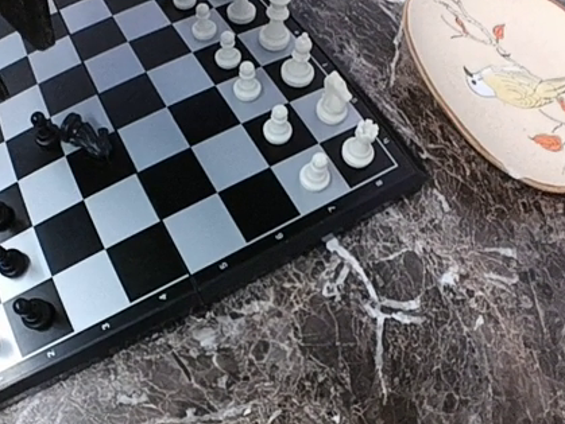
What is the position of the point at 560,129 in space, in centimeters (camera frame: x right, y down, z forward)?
(20.0, -6.0, 28.9)

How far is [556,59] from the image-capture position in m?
0.32

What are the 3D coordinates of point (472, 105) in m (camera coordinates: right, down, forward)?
(0.127, -0.071, 0.285)

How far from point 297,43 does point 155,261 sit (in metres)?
0.14

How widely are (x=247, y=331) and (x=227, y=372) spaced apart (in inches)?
0.90

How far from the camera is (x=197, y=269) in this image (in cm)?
22.1

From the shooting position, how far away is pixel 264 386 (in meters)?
0.22

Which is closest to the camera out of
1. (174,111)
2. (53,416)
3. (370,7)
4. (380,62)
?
(53,416)

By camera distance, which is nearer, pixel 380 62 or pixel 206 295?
pixel 206 295

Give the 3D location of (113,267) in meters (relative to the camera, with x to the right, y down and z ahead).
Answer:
(-0.083, 0.027, 0.217)

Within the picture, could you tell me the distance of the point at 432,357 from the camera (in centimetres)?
23.0

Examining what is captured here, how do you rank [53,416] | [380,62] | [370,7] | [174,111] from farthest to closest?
[370,7], [380,62], [174,111], [53,416]

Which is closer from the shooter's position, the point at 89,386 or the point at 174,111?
the point at 89,386

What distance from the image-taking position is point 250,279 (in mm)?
227

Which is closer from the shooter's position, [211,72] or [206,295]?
[206,295]

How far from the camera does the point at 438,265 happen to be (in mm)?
251

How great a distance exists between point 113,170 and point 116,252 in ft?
0.15

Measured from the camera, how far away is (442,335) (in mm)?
235

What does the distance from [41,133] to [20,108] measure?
0.04m

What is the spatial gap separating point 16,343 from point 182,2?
0.780 ft

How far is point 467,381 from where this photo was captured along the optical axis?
0.741ft

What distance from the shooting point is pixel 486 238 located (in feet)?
0.85

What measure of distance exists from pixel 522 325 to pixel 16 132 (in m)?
0.32
